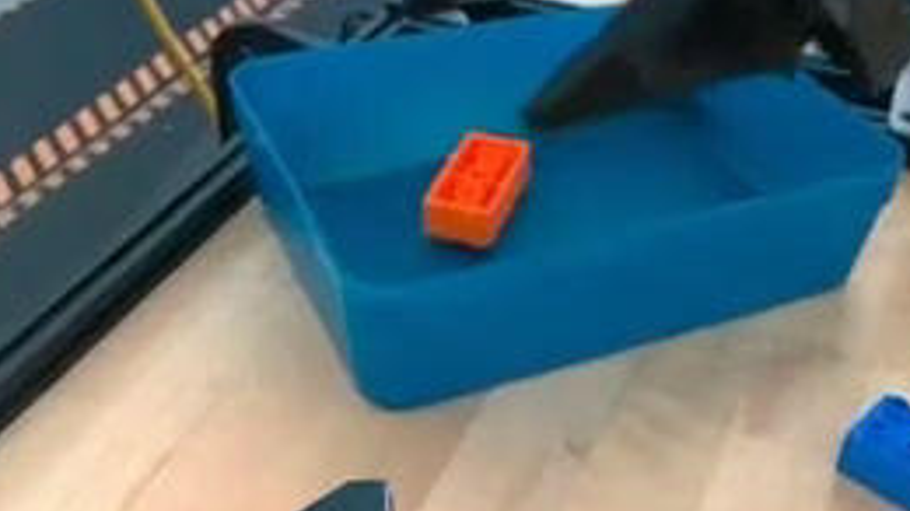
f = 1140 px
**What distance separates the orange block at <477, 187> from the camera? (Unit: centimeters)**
52 centimeters.

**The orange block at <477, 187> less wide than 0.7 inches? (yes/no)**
No.

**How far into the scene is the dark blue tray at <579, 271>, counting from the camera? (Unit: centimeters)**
43 centimeters.

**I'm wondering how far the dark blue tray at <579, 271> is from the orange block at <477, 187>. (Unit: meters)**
0.11 meters.

